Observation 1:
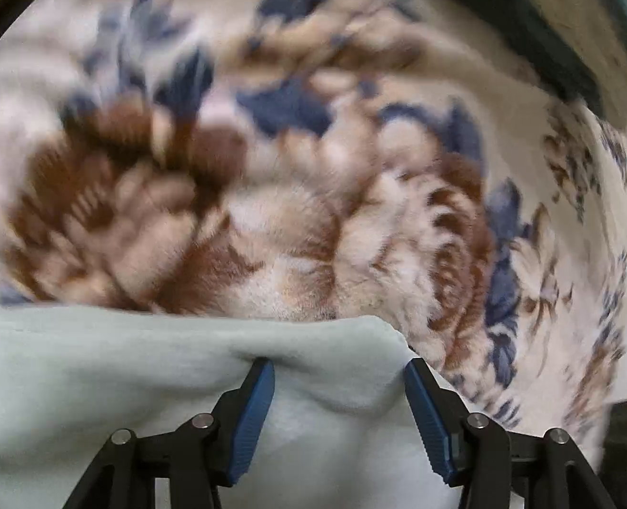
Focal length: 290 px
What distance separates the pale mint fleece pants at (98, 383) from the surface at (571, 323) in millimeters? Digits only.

430

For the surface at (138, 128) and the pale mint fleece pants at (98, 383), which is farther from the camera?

surface at (138, 128)

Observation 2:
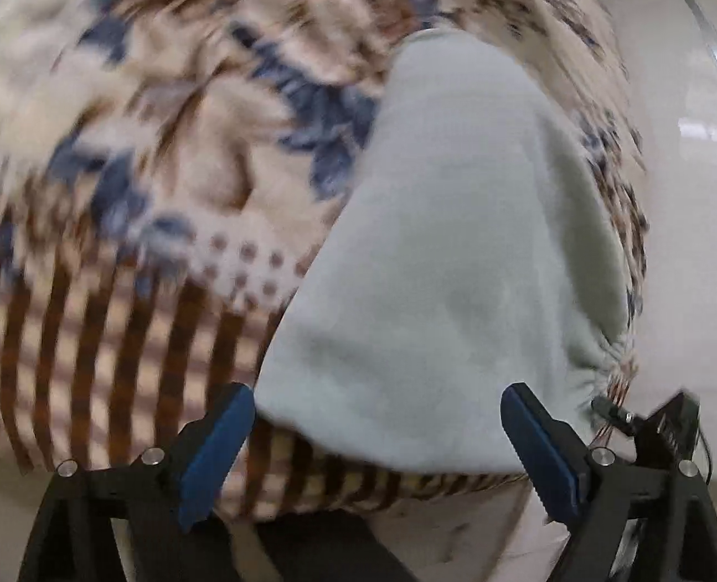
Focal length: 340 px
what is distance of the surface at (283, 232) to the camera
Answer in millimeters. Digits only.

240

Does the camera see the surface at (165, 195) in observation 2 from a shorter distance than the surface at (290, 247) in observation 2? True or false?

true

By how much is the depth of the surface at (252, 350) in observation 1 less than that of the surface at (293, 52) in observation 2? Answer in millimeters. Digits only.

124

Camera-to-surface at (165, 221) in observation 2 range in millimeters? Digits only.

201

